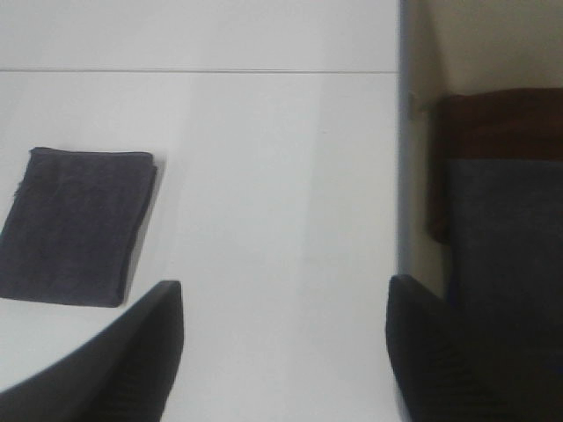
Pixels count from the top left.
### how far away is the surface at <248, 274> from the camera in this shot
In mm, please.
446 millimetres

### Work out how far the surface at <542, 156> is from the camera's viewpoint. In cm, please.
44.2 centimetres

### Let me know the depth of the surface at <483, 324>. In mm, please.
373 millimetres

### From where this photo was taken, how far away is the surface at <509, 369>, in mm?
74 millimetres

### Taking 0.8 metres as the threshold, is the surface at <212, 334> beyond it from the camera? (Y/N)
N

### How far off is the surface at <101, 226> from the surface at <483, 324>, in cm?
37.8 centimetres

